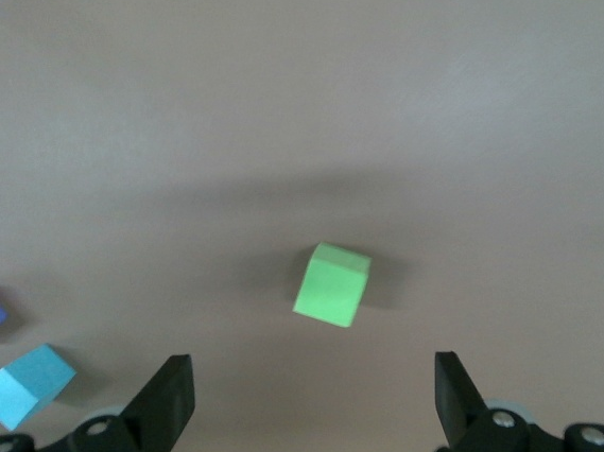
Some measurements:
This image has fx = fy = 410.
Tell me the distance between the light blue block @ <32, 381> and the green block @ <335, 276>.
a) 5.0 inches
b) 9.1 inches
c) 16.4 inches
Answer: c
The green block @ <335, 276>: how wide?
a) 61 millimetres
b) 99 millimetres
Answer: a
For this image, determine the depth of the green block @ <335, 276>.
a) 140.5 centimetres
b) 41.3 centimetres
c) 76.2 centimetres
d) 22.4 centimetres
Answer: b
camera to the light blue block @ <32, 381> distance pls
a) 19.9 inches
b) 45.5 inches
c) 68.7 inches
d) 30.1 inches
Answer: a
